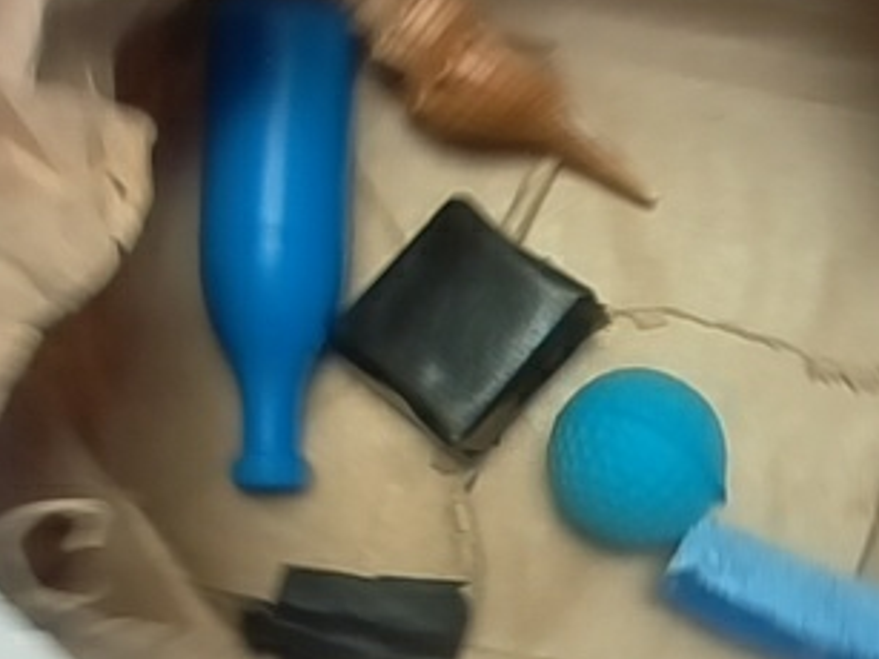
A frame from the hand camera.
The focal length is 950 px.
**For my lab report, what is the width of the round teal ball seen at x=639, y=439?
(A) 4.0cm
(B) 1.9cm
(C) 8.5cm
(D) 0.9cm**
(A) 4.0cm

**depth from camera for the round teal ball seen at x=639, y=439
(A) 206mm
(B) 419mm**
(A) 206mm

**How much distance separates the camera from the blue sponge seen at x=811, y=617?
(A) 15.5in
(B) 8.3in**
(B) 8.3in

